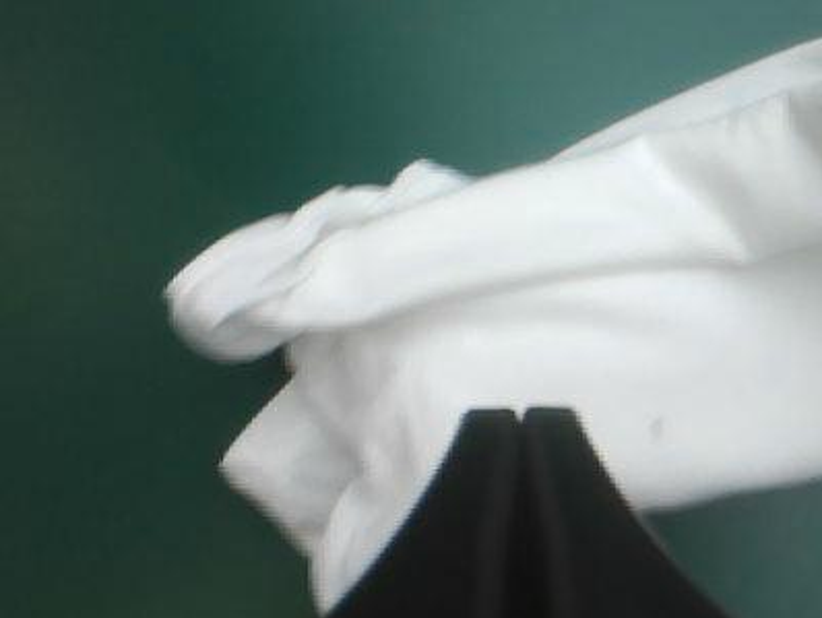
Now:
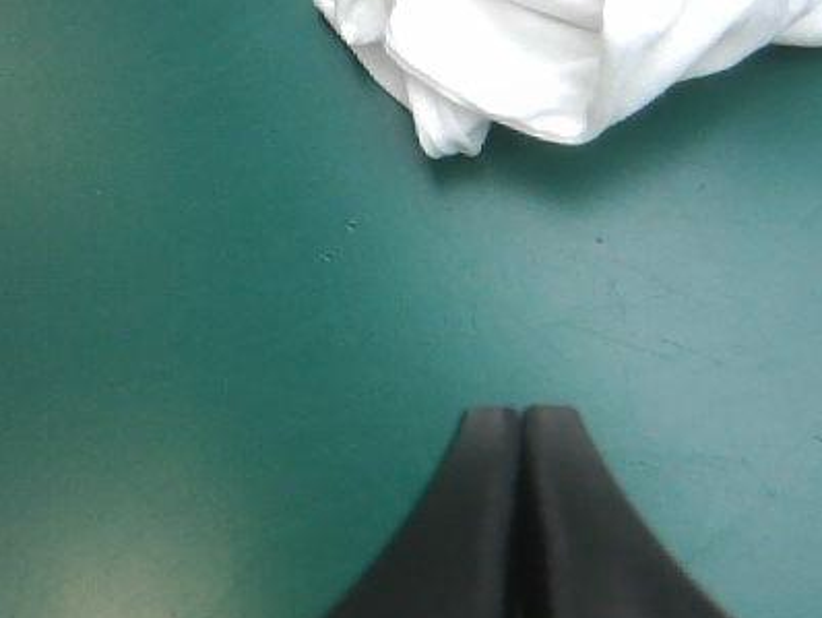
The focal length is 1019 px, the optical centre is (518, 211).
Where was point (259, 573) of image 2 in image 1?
out of view
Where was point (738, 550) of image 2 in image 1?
out of view
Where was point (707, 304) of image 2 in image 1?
out of view
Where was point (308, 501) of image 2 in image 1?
out of view
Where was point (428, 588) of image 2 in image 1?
on the gripper
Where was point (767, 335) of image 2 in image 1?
out of view
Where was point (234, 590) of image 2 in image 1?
out of view
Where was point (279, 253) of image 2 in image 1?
out of view
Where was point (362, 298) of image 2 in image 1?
out of view
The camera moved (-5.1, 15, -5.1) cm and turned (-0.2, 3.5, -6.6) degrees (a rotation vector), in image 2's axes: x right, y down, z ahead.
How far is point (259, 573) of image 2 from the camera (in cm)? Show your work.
Match in image 1: out of view, so can't triangulate
Estimated depth ~ 33.7 cm
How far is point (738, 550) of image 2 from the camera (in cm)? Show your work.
Match in image 1: out of view, so can't triangulate
Estimated depth ~ 33.4 cm
